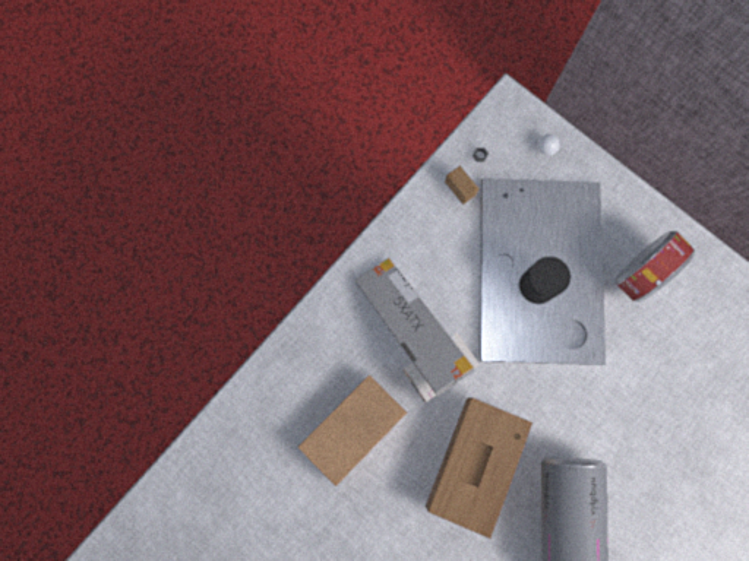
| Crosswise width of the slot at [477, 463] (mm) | 20 |
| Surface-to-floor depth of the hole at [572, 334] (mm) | 8 |
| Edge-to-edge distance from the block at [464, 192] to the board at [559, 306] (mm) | 6 |
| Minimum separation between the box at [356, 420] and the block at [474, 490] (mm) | 56 |
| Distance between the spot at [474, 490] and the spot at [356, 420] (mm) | 142 |
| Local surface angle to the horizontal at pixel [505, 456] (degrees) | 0 |
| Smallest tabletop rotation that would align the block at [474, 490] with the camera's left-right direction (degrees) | 68 |
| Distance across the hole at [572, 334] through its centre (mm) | 34 |
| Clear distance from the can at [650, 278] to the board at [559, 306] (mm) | 13 |
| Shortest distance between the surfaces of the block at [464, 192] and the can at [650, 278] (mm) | 182 |
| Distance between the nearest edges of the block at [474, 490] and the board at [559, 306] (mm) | 44 |
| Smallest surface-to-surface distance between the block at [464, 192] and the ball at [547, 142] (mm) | 91 |
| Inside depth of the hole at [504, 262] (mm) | 6 |
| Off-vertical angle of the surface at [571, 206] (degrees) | 90 |
